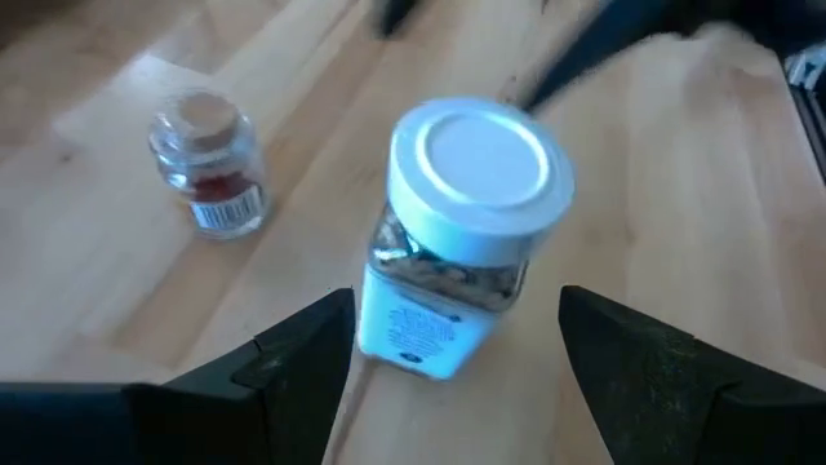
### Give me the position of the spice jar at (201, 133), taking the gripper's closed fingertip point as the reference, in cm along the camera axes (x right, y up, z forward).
(-8.9, 5.7, 4.4)

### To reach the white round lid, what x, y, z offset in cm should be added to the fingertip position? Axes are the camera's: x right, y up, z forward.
(0.5, 3.4, -1.4)

